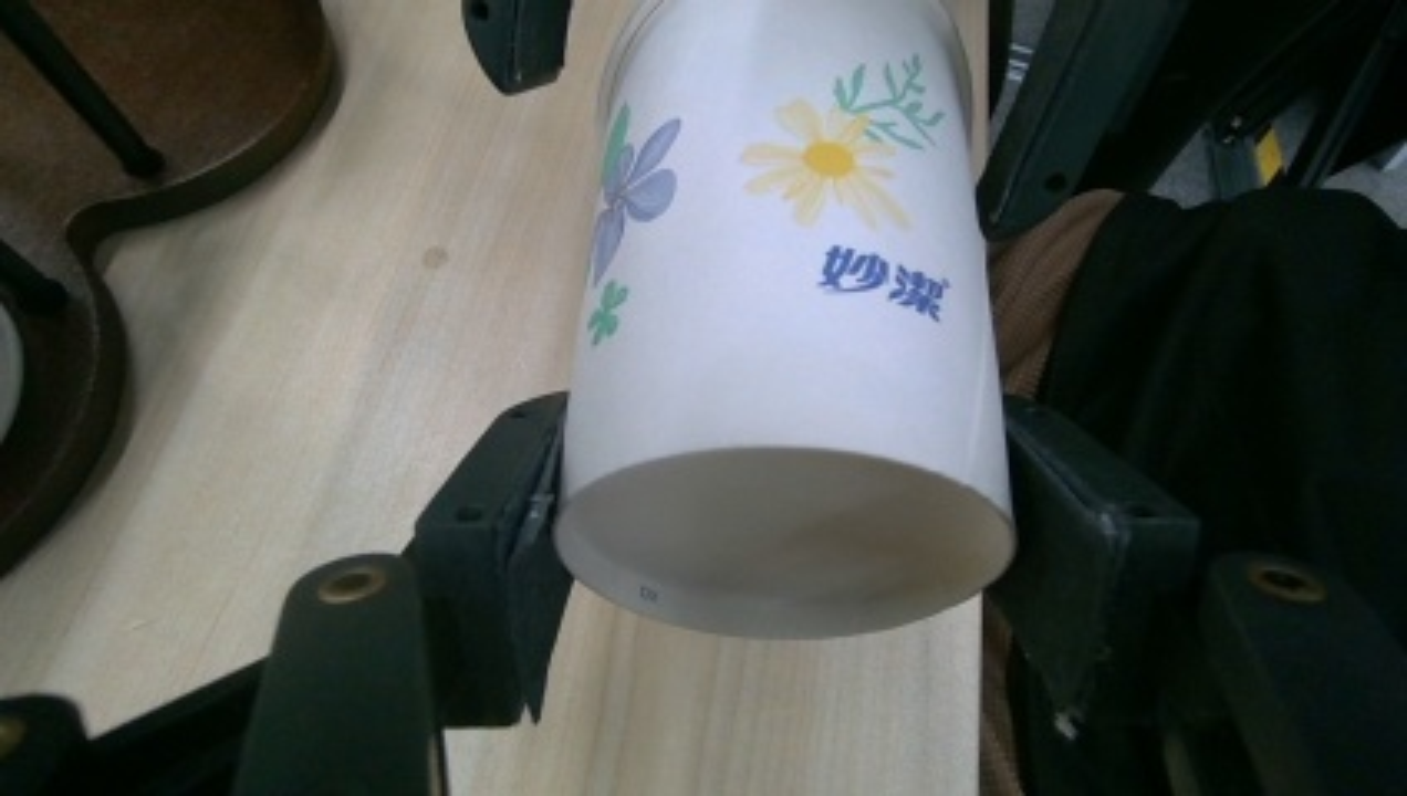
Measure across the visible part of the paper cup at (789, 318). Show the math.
Physical span ≈ 4.3 cm
Endpoints: (582, 318), (990, 318)
Span in pixels = 990 − 582 = 408 px
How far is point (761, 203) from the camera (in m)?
0.07
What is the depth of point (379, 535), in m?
0.15
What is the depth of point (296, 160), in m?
0.18
